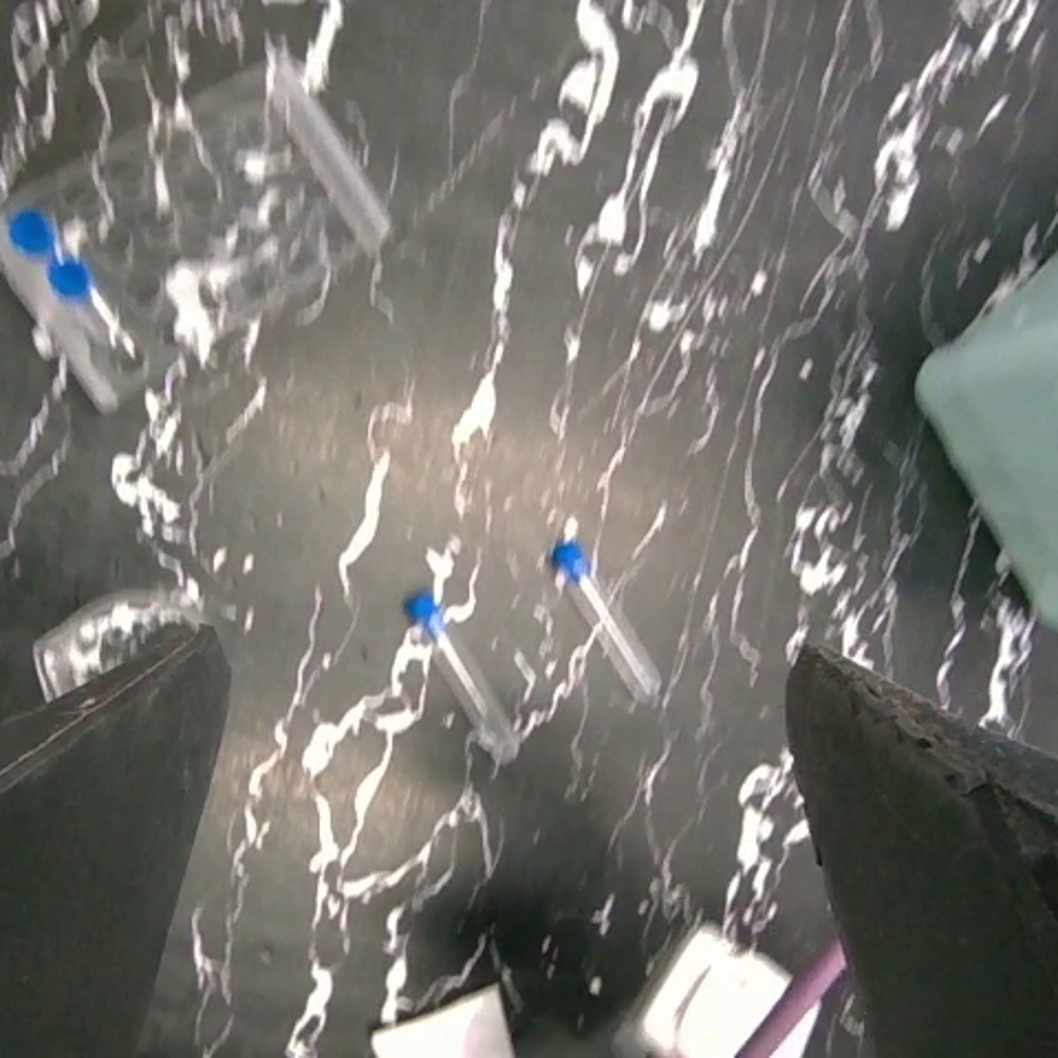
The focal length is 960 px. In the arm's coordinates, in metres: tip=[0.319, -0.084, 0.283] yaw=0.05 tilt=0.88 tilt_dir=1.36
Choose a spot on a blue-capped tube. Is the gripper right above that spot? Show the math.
Blue-capped tube: at (605, 618)
Where the gripper would land: (316, 557)
Offset right in the picture ≈ 0.133 m
Offset up in the picture ≈ -0.031 m
Picture right, in the arm's axes = (cos(yaw), sin(yaw)) = (cos(0.05), sin(0.05)) = (0.999, 0.050)
Picture up, in the arm's axes = (-sin(yaw), cos(yaw)) = (-0.050, 0.999)
Move = offset right × picture right + offset up × picture up = 0.133 × (0.999, 0.050) + (-0.031) × (-0.050, 0.999) = (0.134, -0.024) m
Target = tip + move = (0.319, -0.084) + (0.134, -0.024) = (0.453, -0.108) m
Distance to move = √(0.134² + (-0.024)²) = 0.136 m
Lined up (within 0.02 m)? 0.136 ≥ 0.02, so no
